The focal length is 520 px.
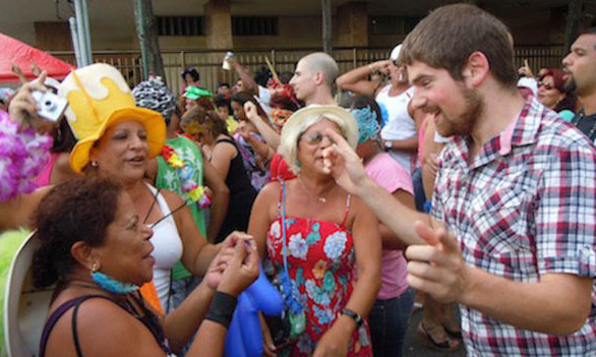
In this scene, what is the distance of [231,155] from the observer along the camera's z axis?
458cm

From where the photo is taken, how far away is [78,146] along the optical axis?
2.64m

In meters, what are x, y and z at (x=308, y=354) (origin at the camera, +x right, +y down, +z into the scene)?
(0.05, 0.89, 2.66)

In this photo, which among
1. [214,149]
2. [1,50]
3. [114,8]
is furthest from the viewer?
[114,8]

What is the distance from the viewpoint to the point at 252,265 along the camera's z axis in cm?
217

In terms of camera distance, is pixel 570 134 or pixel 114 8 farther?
pixel 114 8

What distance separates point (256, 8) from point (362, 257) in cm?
1979

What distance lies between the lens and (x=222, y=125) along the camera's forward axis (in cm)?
510

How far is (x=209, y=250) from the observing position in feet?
9.19

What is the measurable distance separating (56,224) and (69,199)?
97 mm

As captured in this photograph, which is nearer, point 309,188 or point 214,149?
point 309,188

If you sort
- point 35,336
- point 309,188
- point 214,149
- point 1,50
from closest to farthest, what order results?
point 35,336
point 309,188
point 214,149
point 1,50

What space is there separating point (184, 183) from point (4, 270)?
190 cm

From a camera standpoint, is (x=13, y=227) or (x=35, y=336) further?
(x=13, y=227)

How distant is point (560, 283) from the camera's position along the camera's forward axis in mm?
1407

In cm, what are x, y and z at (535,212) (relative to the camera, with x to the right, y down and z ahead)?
(70, 10, 154)

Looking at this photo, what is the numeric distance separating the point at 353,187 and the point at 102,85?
160 centimetres

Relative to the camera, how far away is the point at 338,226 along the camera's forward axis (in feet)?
8.65

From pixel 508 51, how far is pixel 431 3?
22411mm

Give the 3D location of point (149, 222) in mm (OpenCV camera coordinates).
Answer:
(-775, 227, 2728)

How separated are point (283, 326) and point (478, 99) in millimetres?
1496

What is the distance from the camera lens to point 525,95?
6.39ft

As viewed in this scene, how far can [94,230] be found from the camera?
6.06 ft
